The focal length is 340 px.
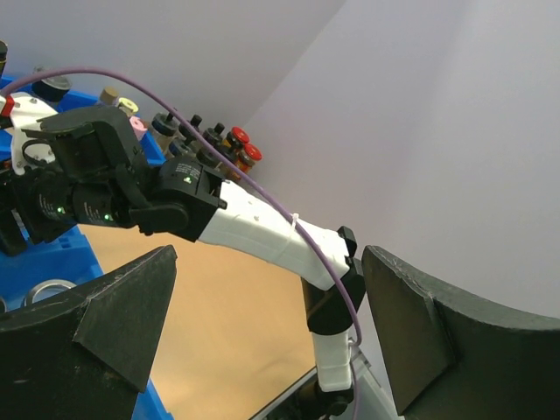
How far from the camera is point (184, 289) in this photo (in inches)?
27.02

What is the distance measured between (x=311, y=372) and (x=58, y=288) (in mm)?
561

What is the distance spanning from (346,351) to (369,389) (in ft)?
1.417

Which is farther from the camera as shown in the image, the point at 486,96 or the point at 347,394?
the point at 486,96

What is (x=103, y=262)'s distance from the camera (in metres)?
0.605

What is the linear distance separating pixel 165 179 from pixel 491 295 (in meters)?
0.737

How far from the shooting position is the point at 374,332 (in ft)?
2.968

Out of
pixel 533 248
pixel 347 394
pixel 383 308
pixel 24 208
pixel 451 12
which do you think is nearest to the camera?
pixel 383 308

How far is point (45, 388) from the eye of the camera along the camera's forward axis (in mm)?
68

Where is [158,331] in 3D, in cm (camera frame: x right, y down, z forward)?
(-4.7, 4.4, 13.0)

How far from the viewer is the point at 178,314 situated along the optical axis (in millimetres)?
641

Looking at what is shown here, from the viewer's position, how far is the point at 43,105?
1.155 feet

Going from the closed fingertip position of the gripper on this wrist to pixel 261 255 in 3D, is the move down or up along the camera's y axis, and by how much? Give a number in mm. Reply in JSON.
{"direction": "down", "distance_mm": 31}

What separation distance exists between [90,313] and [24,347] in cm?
2.1

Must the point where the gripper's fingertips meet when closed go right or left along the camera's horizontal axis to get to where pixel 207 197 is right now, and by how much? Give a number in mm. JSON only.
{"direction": "left", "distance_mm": 69}

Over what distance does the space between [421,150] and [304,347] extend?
548 millimetres

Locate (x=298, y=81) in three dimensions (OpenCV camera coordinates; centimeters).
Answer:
(4.9, -39.4, 101.1)

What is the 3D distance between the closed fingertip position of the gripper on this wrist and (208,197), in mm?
208

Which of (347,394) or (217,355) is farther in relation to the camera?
(217,355)

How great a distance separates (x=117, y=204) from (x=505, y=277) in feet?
2.524

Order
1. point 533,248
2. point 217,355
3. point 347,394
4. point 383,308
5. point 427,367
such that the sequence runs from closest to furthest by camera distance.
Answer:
point 427,367
point 383,308
point 347,394
point 217,355
point 533,248

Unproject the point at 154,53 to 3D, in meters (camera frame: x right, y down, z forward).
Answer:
(-0.284, -0.358, 0.755)

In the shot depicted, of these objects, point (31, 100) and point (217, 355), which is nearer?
point (31, 100)

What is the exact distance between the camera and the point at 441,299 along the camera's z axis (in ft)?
0.282

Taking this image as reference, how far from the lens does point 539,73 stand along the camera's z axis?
68.8cm

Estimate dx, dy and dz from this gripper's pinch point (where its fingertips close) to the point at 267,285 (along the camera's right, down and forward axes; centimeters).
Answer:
(-3.2, 16.3, 71.9)

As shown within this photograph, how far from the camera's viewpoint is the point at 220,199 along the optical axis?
354 mm
